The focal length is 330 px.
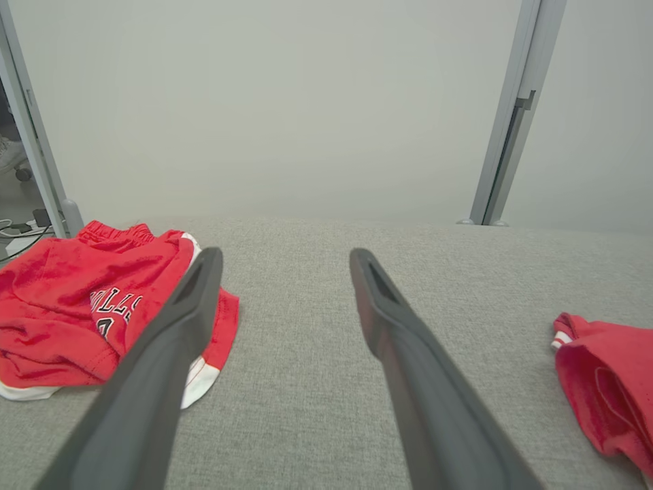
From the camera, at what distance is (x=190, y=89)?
2.131 feet

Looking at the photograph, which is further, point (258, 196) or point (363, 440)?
point (258, 196)

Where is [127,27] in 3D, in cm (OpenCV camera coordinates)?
(-38.6, -42.5, 59.4)

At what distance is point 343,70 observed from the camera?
24.31 inches

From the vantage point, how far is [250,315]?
0.273 meters

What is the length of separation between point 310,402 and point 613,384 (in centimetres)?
17.3

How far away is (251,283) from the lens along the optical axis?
1.019 ft

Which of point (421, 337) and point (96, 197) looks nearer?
point (421, 337)

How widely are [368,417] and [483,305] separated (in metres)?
0.147

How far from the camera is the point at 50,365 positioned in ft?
0.664

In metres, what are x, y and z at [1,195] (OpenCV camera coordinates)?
(-1.575, -0.238, 1.429)

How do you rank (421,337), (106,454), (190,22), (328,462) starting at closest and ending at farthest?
(106,454) < (421,337) < (328,462) < (190,22)

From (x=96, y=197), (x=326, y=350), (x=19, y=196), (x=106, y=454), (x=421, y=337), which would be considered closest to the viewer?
(x=106, y=454)

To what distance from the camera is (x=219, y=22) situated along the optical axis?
0.585 meters

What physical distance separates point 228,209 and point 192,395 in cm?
61.7

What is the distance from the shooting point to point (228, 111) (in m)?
0.668

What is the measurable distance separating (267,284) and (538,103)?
0.623 meters

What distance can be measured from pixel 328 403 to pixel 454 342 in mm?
106

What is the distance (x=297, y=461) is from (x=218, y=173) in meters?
0.667

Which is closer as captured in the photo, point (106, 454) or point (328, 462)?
point (106, 454)

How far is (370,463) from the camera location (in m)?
0.183

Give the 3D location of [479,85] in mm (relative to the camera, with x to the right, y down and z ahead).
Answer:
(279, -291, 620)

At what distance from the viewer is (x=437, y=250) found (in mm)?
373
